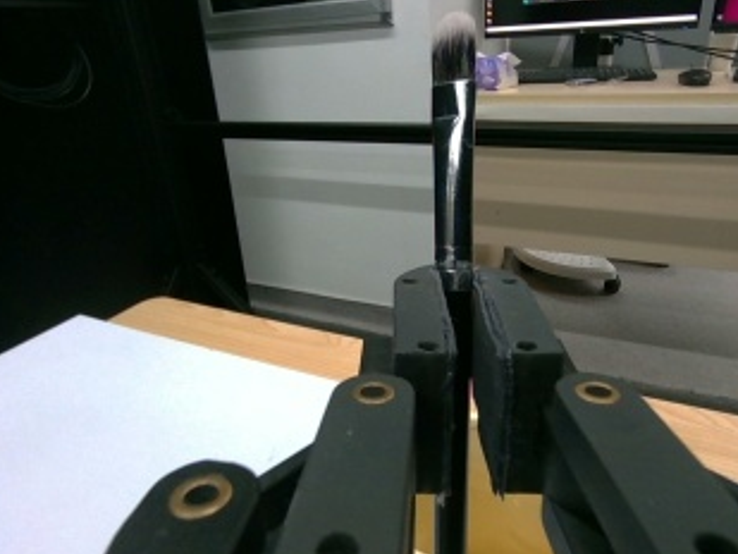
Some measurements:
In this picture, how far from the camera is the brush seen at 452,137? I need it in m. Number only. 0.096
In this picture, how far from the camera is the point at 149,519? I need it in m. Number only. 0.054
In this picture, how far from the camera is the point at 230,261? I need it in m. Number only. 1.764
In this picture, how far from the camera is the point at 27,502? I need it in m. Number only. 0.368
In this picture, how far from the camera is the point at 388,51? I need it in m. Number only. 1.345
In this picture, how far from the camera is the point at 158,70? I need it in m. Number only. 1.421
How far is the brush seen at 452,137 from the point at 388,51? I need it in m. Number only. 1.368
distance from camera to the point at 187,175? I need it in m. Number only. 1.582
